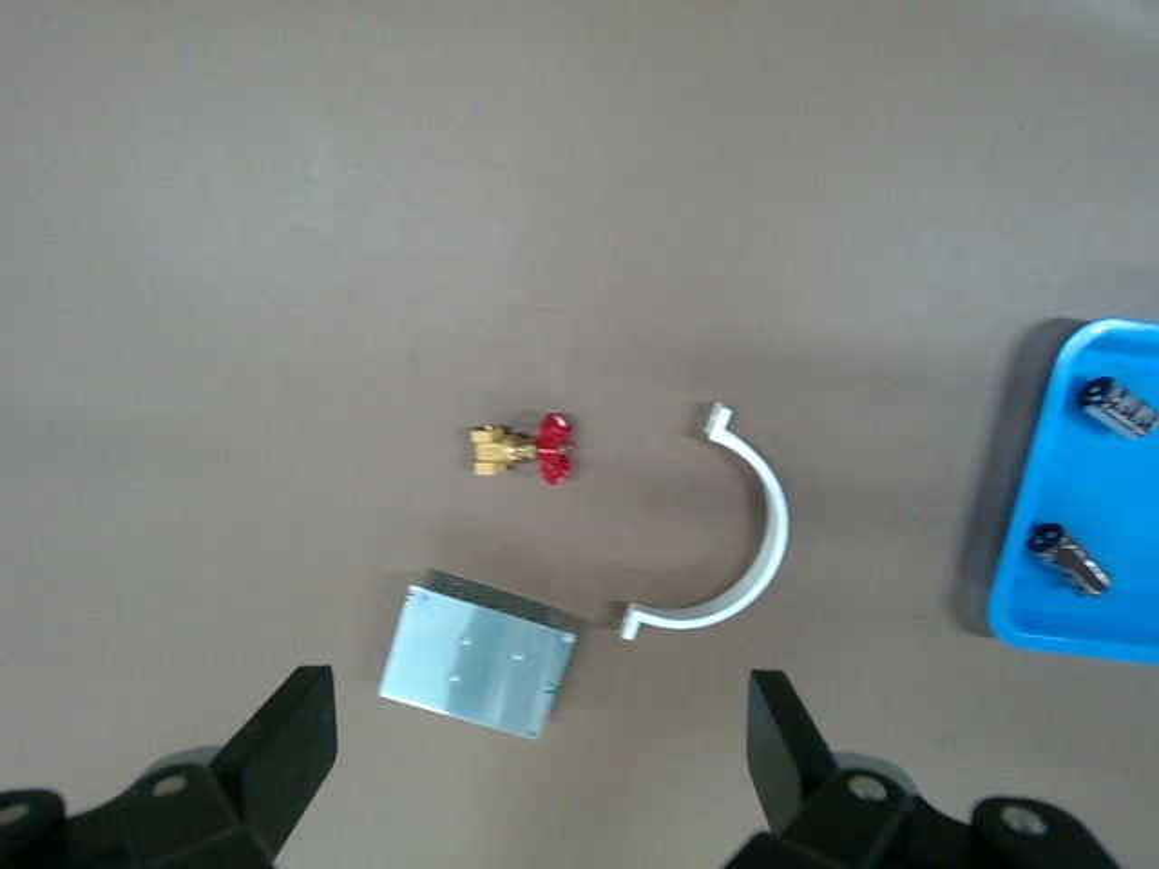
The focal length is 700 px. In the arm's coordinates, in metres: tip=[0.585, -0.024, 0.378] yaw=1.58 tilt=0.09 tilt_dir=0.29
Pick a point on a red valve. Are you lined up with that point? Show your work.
Red valve: pixel (553, 444)
Going straight down, the gripper lands at: (558, 445)
Gap right in the image ≈ -0.003 m
Gap up in the image ≈ 0.001 m
Image right, in the arm's axes = (cos(yaw), sin(yaw)) = (cos(1.58), sin(1.58)) = (-0.009, 1.000)
Image up, in the arm's axes = (-sin(yaw), cos(yaw)) = (-1.000, -0.009)
Move = gap right × image right + gap up × image up = -0.003 × (-0.009, 1.000) + 0.001 × (-1.000, -0.009) = (-0.001, -0.003) m
Target = tip + move = (0.585, -0.024) + (-0.001, -0.003) = (0.584, -0.027) m
Distance to move = √((-0.001)² + (-0.003)²) = 0.003 m
Lined up (within 0.02 m)? 0.003 < 0.02, so yes
